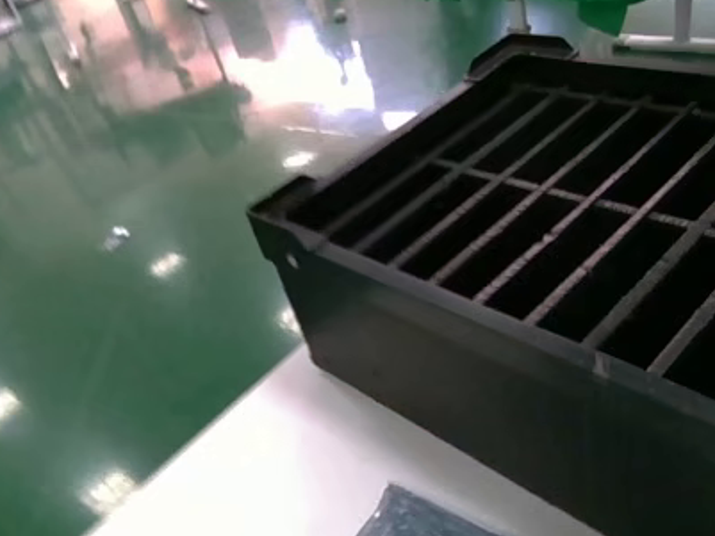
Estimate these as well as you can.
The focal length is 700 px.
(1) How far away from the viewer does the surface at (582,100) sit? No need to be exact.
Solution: 61 centimeters
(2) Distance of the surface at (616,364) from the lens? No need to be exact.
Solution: 34 centimeters
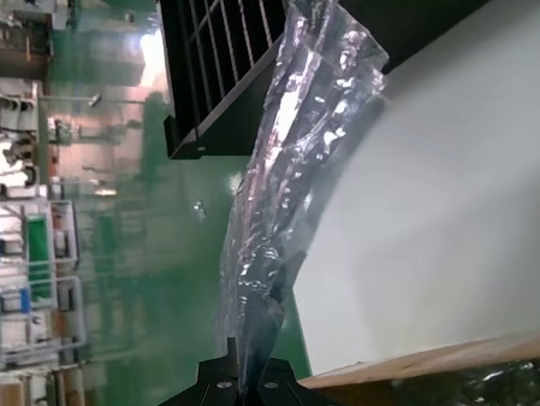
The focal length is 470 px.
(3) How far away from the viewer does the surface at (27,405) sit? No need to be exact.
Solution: 556 centimeters
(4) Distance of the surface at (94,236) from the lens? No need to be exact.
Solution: 562 centimeters
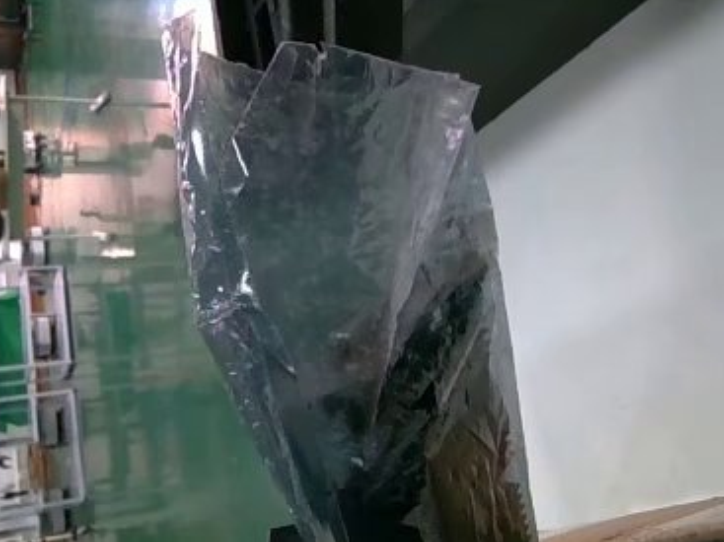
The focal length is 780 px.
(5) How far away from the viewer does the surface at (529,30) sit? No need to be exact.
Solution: 46 centimeters
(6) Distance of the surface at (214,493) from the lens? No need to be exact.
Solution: 352 centimeters
